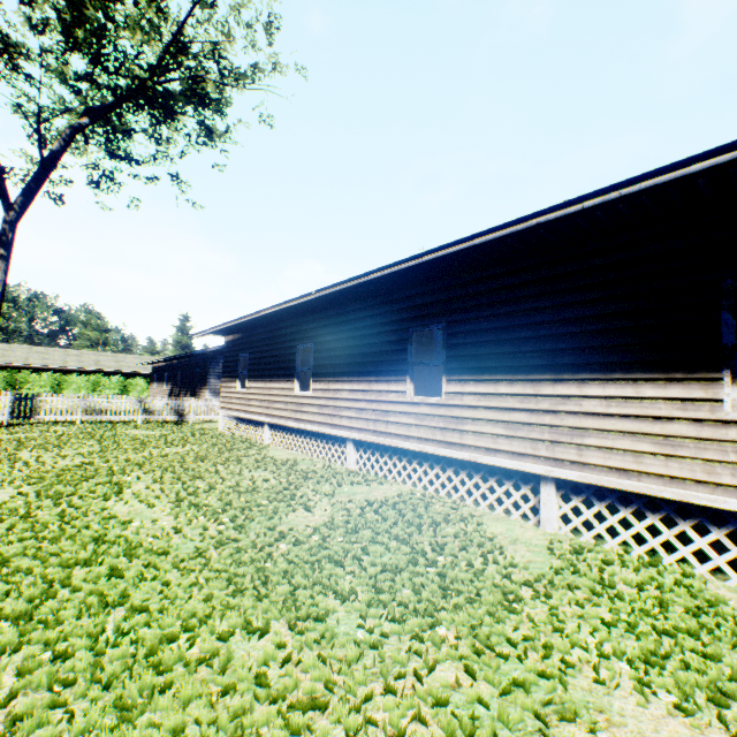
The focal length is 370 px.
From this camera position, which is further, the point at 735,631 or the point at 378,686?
the point at 735,631

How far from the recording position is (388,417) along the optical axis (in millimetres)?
8414

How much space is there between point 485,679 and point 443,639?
17.3 inches

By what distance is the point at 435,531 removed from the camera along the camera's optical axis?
5402 mm

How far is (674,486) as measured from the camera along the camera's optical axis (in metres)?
4.48

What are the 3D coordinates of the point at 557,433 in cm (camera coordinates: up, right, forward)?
(-98, 286, 556)

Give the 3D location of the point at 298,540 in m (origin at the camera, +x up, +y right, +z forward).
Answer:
(-2.20, -0.89, 4.71)

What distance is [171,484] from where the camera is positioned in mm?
7352

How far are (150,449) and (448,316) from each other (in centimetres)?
981

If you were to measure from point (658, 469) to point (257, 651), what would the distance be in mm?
4901

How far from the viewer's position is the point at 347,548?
4574 mm

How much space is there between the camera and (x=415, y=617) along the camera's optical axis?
318cm

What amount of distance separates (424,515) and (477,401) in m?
2.19

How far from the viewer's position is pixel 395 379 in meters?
8.34

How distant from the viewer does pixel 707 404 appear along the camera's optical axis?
4305 millimetres

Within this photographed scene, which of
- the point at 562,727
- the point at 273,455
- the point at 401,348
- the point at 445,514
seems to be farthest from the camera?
the point at 273,455

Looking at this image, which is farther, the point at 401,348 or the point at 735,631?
the point at 401,348

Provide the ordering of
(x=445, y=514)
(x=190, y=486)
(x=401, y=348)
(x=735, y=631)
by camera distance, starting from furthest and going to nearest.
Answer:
(x=401, y=348) > (x=190, y=486) > (x=445, y=514) > (x=735, y=631)

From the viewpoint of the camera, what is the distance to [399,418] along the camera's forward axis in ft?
26.8

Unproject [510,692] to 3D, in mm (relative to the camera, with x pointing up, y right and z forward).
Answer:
(-2206, 968, 2508)

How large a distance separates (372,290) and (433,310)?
1719mm

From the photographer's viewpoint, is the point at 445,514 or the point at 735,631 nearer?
the point at 735,631

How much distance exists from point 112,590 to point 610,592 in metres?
4.95
